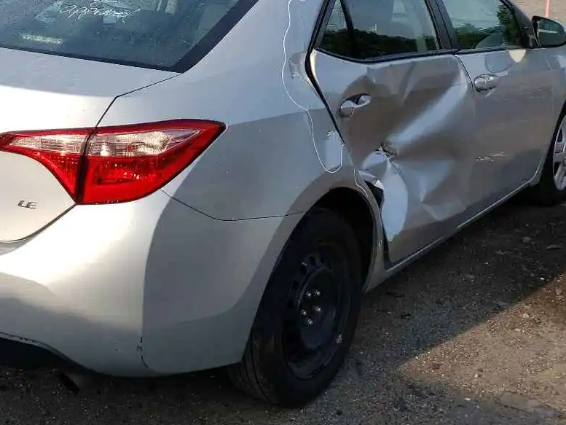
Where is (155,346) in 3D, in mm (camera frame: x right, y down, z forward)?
(-369, 385, 2682)

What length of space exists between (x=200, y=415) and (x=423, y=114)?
4.95ft

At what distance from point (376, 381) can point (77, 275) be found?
4.63ft

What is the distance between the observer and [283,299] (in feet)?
9.90

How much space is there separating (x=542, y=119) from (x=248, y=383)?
264cm

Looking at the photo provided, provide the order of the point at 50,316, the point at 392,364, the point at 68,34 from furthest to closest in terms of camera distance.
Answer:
1. the point at 392,364
2. the point at 68,34
3. the point at 50,316

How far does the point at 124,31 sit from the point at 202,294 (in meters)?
0.98

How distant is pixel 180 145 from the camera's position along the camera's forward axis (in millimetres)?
2599

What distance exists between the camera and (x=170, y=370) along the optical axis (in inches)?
109

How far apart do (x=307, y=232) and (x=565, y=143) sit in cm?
304

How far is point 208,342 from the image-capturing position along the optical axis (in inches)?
110

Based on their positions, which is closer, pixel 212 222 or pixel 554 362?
pixel 212 222

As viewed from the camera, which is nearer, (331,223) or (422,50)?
(331,223)

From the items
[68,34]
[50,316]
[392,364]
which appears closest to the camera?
[50,316]

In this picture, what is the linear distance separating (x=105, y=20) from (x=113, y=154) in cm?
85

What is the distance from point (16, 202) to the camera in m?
2.60

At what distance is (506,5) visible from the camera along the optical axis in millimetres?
4880

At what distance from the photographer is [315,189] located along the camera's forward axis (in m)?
3.02

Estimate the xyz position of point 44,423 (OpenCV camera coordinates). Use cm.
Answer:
(-81, 71, 315)

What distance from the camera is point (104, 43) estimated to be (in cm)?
303

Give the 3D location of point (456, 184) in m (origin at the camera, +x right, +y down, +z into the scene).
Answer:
(0.76, -0.13, 4.12)

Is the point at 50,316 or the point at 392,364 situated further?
the point at 392,364

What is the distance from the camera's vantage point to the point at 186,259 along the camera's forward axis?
264 centimetres
